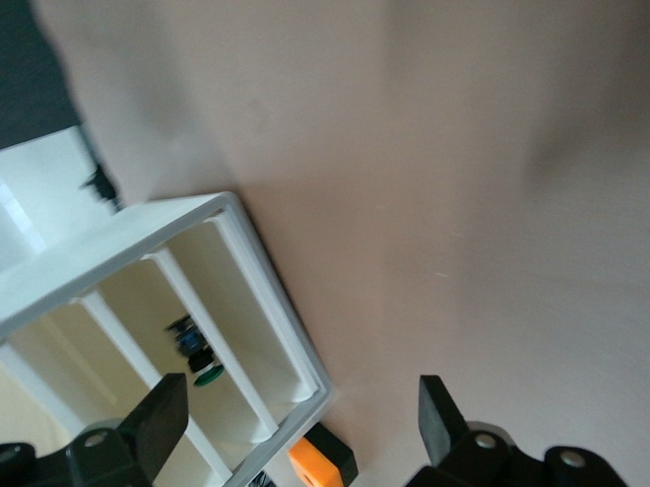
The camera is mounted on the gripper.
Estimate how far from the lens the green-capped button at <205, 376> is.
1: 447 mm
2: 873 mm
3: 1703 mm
1

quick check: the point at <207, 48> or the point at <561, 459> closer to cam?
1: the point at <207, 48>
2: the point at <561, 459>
2

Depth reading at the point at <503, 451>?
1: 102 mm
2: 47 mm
1

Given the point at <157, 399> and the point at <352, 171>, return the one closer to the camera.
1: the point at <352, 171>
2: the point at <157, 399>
2

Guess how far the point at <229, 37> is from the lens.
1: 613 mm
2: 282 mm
2

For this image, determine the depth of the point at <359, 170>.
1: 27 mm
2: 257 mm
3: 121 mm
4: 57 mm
2

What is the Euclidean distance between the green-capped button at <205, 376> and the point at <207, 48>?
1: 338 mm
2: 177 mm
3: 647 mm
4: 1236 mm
1

